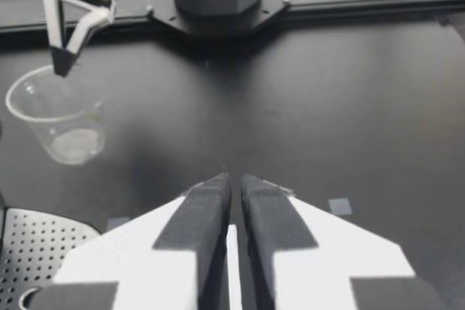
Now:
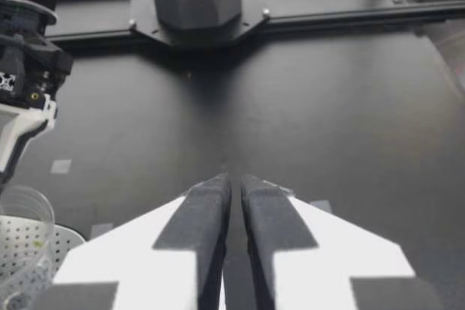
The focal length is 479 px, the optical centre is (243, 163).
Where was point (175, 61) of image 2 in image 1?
[193, 49]
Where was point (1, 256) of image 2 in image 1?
[18, 250]
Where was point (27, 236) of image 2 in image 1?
[44, 230]
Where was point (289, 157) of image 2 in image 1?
[307, 153]
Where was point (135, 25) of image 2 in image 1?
[152, 12]
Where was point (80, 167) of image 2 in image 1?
[96, 159]
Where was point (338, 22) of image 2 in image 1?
[361, 9]
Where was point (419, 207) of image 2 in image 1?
[440, 207]
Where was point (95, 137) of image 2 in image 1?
[111, 128]
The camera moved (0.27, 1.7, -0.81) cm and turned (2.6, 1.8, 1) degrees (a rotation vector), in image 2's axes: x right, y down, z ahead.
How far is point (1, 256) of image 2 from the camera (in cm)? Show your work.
In image 1: (18, 250)
Lens distortion: small
Without the rotation = (18, 250) rotated by (-2.6, -1.8, -1) degrees = (-1, 278)
Disparity in y = 278 - 256 = 22 px
Pixels from centre = 278 - 163 = 115 px
Depth = (focal length * move down - pixels from centre * move ahead) / disparity = (479 * 1.7 - 115 * (-0.81)) / 22 = (814.3 - (-93.15)) / 22 = 907.45 / 22 = 41.2 cm
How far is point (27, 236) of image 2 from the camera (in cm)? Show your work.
In image 1: (44, 230)
Lens distortion: small
Without the rotation = (44, 230) rotated by (-2.6, -1.8, -1) degrees = (26, 257)
Disparity in y = 257 - 236 = 21 px
Pixels from centre = 257 - 163 = 94 px
Depth = (focal length * move down - pixels from centre * move ahead) / disparity = (479 * 1.7 - 94 * (-0.81)) / 21 = (814.3 - (-76.14)) / 21 = 890.44 / 21 = 42.4 cm
